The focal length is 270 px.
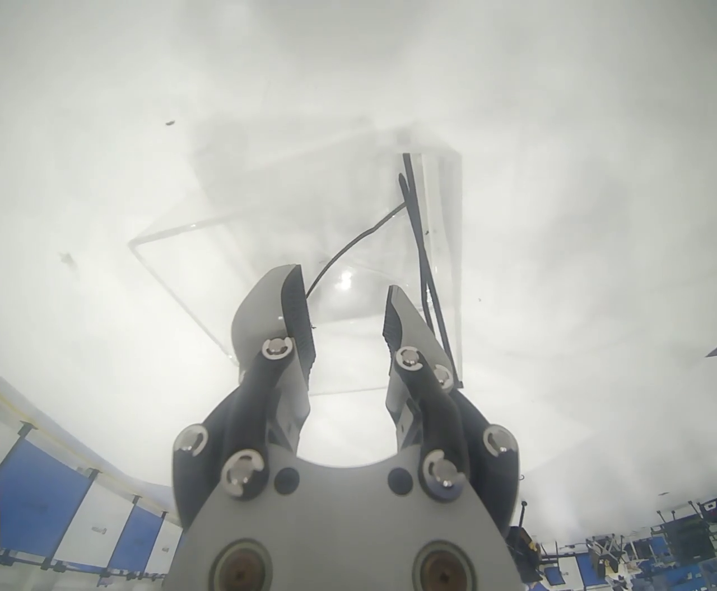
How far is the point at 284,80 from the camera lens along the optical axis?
8.3 cm

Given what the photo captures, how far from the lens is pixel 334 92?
8.5cm

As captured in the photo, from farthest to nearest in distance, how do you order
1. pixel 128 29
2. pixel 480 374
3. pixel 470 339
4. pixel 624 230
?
pixel 480 374
pixel 470 339
pixel 624 230
pixel 128 29

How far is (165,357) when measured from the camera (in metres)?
0.195

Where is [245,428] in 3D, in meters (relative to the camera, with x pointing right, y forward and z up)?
(-0.026, 0.067, -0.034)

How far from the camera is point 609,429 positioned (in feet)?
0.727

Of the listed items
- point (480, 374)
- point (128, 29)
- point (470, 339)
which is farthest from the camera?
point (480, 374)

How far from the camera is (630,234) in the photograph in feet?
0.353

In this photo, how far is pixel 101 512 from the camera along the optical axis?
319.4cm

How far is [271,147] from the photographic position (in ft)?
0.319

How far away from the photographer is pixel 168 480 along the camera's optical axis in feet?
1.514

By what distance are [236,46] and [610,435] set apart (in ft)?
1.242

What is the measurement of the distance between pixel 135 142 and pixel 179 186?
0.069 ft

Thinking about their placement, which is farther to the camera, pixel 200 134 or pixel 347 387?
pixel 347 387

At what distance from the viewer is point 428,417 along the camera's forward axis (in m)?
0.070

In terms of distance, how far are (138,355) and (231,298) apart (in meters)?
0.113

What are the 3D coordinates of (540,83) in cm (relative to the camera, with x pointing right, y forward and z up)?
(6.0, 7.8, 6.7)

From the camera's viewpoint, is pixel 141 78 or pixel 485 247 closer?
pixel 141 78

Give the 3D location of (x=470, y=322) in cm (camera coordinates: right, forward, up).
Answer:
(6.8, 14.9, -1.5)

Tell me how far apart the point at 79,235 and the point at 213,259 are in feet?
0.228

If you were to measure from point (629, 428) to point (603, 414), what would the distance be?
5.3 cm

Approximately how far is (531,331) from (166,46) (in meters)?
0.203

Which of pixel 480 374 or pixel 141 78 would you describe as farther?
pixel 480 374
